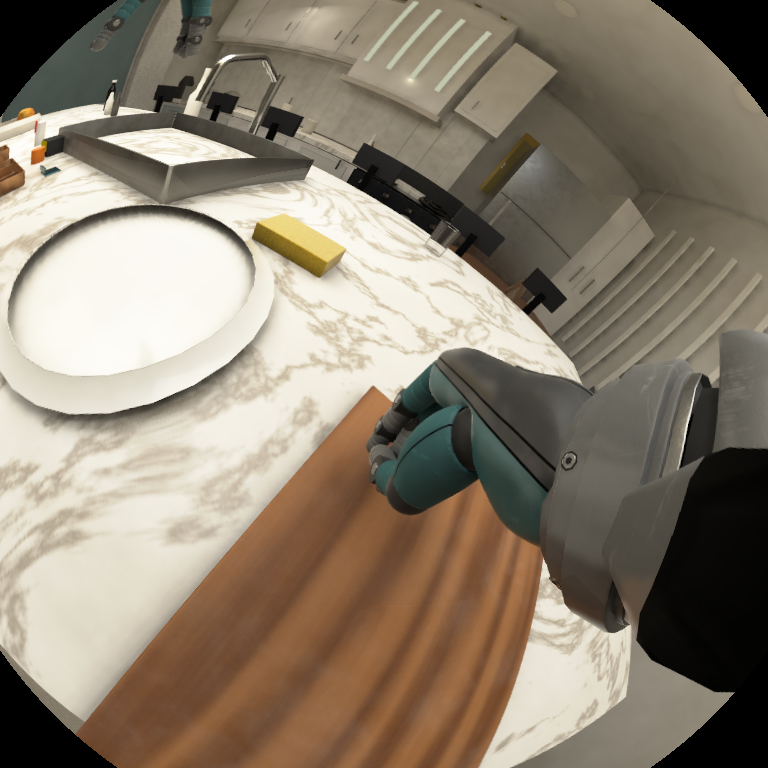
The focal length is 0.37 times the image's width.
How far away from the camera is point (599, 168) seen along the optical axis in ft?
6.428

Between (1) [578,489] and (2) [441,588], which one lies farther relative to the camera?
(2) [441,588]

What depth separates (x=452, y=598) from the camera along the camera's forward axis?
7.27 inches

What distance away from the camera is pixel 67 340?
0.131 meters

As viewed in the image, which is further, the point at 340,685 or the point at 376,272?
the point at 376,272

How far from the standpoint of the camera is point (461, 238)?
213.6 centimetres

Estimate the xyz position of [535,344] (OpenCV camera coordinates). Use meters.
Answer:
(0.490, -0.128, 0.815)

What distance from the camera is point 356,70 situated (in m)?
1.393

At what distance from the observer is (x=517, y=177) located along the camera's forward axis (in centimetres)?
165.2

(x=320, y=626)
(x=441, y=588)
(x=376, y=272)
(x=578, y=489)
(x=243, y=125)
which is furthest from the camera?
(x=243, y=125)

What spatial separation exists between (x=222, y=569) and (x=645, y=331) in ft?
8.361

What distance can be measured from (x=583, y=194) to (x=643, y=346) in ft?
4.320

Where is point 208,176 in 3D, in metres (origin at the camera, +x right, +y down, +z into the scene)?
(-0.315, -0.372, 0.338)

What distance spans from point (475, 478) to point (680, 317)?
91.12 inches

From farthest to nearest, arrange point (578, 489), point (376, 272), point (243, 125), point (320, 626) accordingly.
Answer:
1. point (243, 125)
2. point (376, 272)
3. point (320, 626)
4. point (578, 489)

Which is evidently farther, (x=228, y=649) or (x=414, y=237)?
(x=414, y=237)

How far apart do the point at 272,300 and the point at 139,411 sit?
0.183 metres

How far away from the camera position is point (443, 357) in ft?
0.427

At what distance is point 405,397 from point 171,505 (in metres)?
0.175

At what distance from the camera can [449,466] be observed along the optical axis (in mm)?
88

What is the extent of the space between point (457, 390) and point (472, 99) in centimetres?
289.6

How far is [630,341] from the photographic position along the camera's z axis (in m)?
1.595

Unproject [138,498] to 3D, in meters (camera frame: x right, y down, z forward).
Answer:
(-0.165, 0.077, 0.127)
